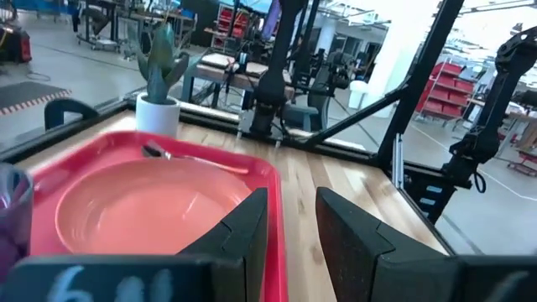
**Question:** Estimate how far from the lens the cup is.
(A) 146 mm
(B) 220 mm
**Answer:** B

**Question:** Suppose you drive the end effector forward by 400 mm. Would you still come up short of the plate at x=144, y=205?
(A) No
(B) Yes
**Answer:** A

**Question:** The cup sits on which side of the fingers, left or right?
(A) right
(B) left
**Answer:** B

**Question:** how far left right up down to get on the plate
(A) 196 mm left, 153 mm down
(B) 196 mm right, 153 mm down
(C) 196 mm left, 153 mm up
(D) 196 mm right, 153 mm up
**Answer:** A

